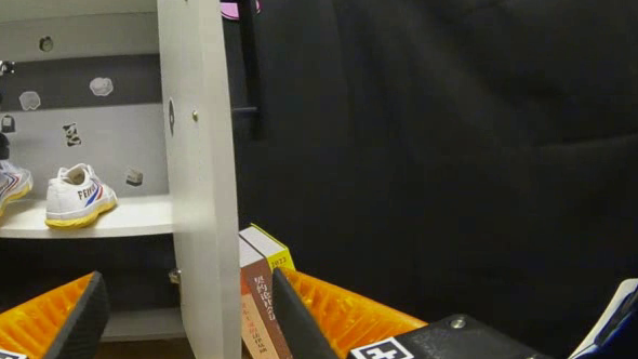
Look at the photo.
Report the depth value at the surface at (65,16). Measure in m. 0.521 m
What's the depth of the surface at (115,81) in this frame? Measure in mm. 613 mm
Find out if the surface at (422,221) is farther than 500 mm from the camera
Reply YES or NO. YES
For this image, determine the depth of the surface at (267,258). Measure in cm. 56.1 cm
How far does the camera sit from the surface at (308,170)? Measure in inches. 40.2 in
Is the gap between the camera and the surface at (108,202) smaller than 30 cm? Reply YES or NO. NO
